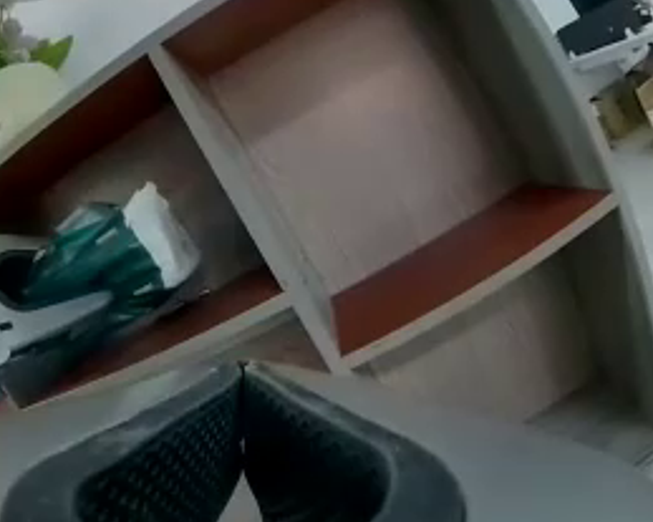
Hey, which is nearer the camera, point (399, 21) or point (250, 419)?
Point (250, 419)

Estimate the camera's range to point (253, 157). Measure in cm.
37.4 centimeters

Is point (200, 397) located more distant from the camera compared to point (351, 109)?
No

